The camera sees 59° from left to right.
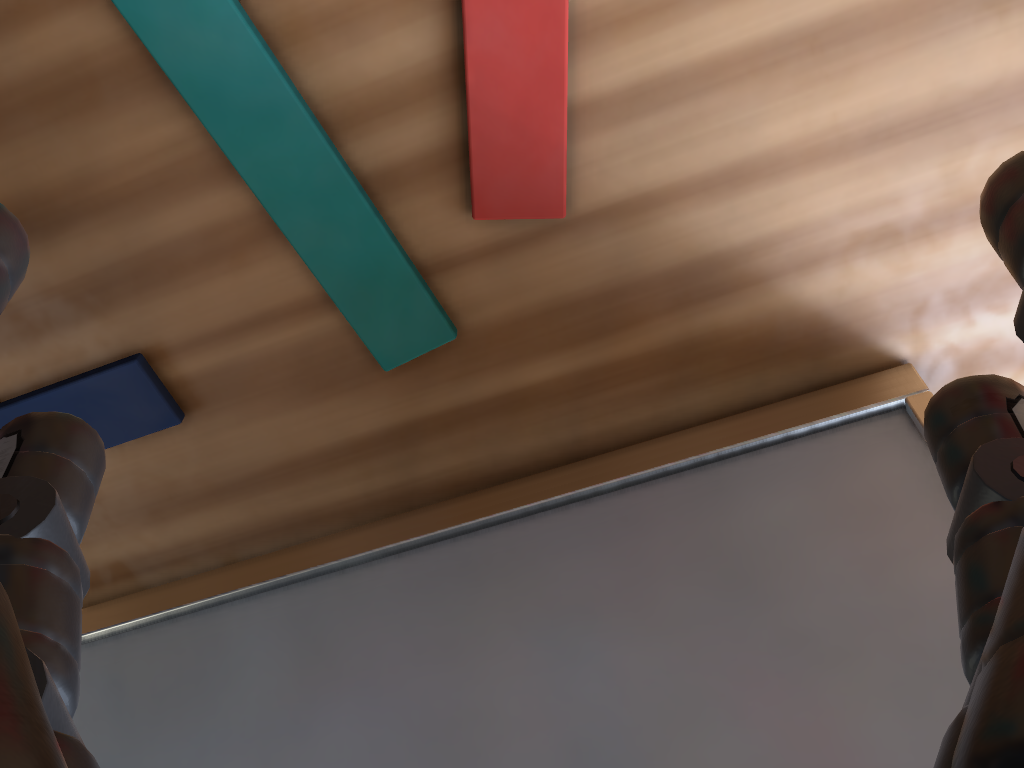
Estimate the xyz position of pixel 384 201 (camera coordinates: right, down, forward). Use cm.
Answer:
(-6.8, -9.8, 48.5)

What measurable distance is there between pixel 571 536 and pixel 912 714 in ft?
0.70

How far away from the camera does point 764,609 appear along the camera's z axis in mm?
441

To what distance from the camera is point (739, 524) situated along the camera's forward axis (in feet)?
1.62

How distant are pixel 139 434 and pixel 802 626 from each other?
0.40 m

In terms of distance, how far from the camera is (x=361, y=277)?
1.637 ft

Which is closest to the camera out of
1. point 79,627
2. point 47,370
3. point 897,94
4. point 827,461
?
point 79,627

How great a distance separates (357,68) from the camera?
0.45 meters

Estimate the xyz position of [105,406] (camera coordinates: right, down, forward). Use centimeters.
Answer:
(-24.6, 1.4, 54.7)

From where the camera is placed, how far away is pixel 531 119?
451 mm

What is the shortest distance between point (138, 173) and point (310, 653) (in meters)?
0.29

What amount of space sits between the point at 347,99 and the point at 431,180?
5.9cm

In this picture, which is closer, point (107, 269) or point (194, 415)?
point (107, 269)

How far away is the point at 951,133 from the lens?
46.3 cm

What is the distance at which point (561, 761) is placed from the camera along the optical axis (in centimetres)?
41.5

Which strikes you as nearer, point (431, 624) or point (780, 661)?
point (780, 661)

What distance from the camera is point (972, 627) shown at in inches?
4.17

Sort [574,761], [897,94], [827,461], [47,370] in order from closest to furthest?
1. [574,761]
2. [897,94]
3. [827,461]
4. [47,370]

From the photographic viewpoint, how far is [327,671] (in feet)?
1.70

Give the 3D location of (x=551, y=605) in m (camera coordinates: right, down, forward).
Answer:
(0.022, 0.122, 0.496)

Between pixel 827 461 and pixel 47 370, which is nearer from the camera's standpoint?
pixel 827 461

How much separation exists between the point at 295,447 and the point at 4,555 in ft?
1.54

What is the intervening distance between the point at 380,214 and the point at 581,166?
0.11 metres
